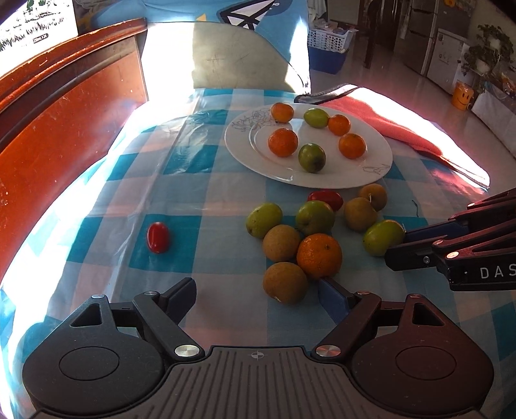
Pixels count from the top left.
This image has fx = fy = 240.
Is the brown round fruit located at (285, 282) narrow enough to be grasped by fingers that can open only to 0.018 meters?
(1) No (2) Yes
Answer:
1
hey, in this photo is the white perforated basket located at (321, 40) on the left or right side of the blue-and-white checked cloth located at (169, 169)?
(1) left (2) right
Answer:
2
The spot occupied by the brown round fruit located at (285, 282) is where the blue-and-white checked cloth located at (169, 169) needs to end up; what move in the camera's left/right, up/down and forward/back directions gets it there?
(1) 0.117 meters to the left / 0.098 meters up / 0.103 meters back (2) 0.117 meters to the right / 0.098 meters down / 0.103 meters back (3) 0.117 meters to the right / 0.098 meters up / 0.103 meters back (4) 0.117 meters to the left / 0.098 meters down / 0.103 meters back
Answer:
2
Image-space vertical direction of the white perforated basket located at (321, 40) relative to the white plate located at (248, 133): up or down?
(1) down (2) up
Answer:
2
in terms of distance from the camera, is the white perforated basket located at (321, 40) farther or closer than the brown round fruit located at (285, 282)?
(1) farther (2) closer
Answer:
1
